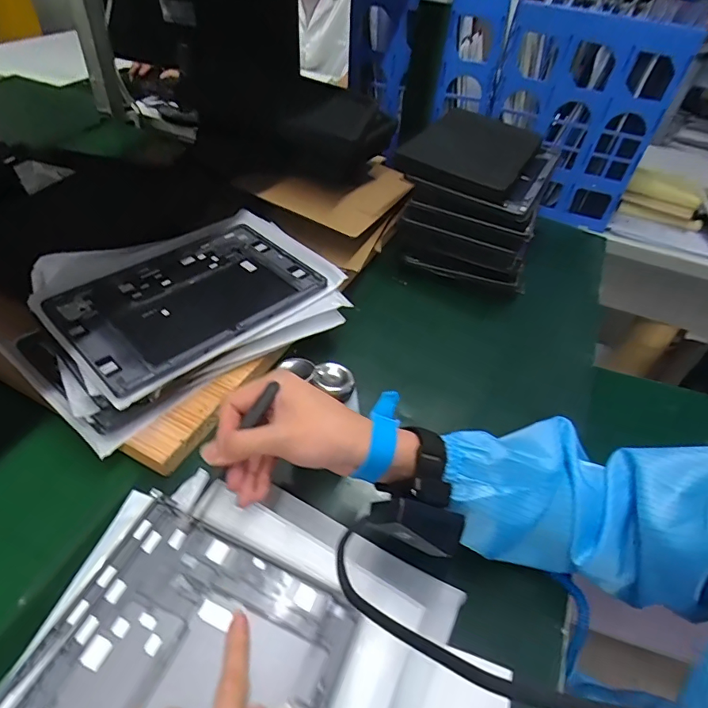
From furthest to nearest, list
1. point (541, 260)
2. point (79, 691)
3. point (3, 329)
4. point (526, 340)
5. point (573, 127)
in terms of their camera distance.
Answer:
point (541, 260) → point (573, 127) → point (526, 340) → point (3, 329) → point (79, 691)

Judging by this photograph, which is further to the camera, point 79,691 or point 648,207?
point 648,207

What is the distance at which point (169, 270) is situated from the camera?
0.544 m

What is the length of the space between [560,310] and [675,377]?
2.272 ft

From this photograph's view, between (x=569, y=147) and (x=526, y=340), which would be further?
(x=569, y=147)

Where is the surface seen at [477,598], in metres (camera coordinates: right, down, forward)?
(0.102, 0.202, 0.385)

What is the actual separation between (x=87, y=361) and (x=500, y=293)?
1.709 feet

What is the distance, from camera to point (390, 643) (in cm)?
33.0

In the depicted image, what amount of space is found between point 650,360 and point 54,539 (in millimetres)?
1279

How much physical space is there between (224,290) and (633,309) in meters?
0.898

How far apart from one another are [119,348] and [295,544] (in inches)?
10.00

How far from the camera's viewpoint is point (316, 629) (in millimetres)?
324

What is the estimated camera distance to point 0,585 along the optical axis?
0.372 meters

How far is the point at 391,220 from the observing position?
65.4cm

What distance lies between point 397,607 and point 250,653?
4.22 inches

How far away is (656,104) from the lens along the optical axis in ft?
2.297

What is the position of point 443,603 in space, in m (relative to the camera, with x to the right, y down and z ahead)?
(0.073, 0.203, 0.379)

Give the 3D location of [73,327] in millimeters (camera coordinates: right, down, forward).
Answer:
(-281, -27, 464)

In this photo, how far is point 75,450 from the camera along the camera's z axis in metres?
0.468

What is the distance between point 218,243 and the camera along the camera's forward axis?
1.929 feet

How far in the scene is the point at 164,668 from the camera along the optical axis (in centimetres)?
29.4

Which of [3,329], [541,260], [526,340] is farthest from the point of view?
[541,260]

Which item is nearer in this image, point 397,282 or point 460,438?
point 460,438
